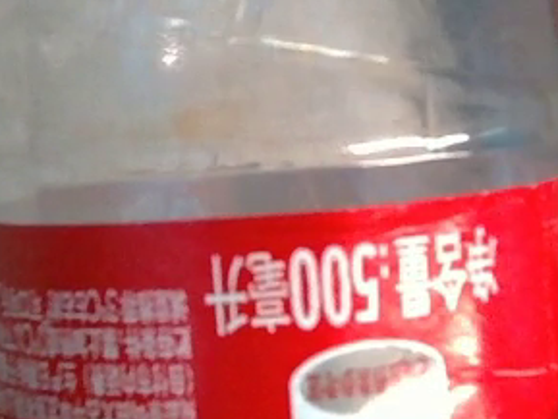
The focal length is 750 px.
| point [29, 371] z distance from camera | 6 centimetres |
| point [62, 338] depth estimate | 5 centimetres |
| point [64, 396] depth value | 5 centimetres |
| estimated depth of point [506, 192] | 6 centimetres |
